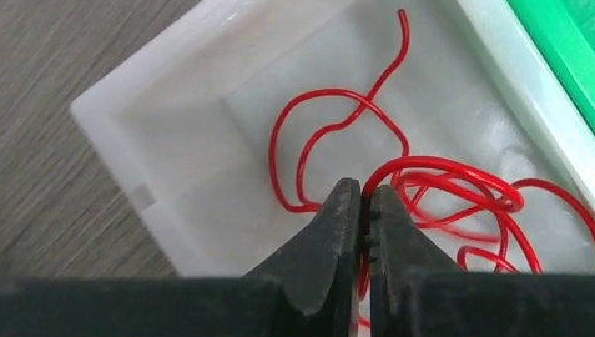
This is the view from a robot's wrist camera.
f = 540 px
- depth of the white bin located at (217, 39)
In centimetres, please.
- 15.3 centimetres.
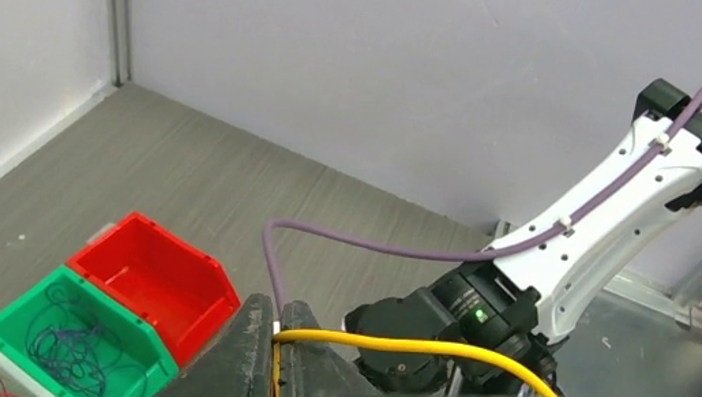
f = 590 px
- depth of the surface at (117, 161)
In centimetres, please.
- 91.3 centimetres.
